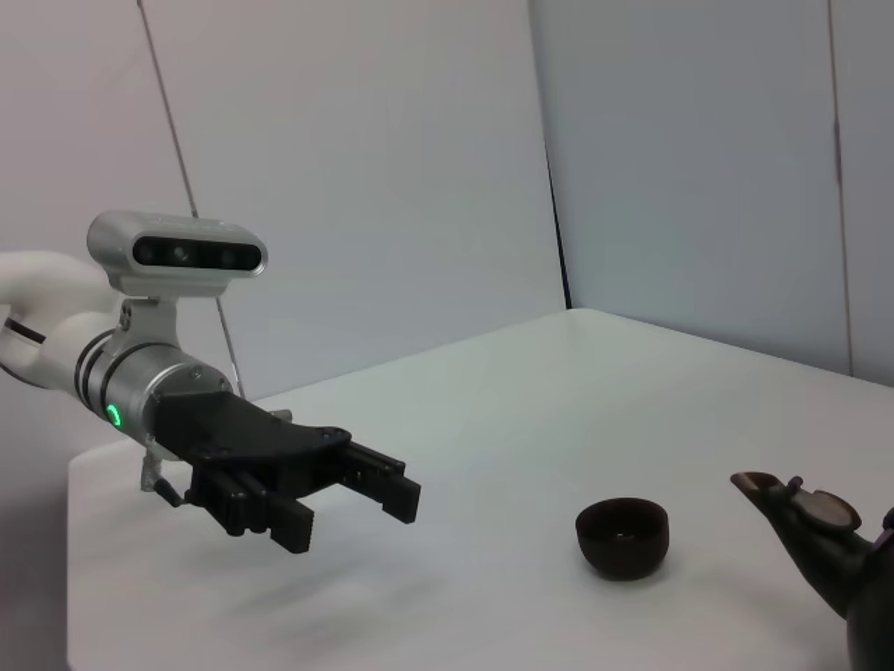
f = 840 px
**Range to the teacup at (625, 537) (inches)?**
19.1 inches

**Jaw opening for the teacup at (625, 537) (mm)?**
48 millimeters

